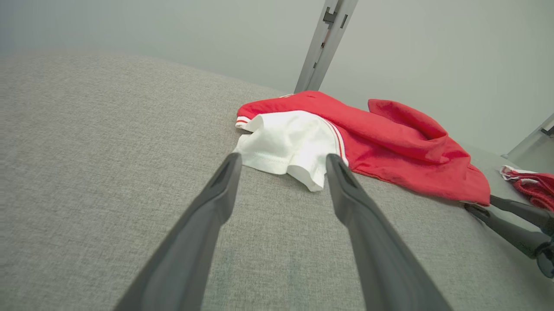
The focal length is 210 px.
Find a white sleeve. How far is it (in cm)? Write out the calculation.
Location: (285, 143)
Endpoints: (280, 174), (305, 111)
Size in the image = √((305 - 280)² + (174 - 111)²) = 68 px
Physical size ≈ 6.8 cm
Distance = focal length × physical size / size in the image = 210 × 6.8 / 68 = 21.0 cm
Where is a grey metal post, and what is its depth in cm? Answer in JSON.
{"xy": [325, 42], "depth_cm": 61.1}
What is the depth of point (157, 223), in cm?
14.9
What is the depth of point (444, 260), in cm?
19.1
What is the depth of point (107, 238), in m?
0.134
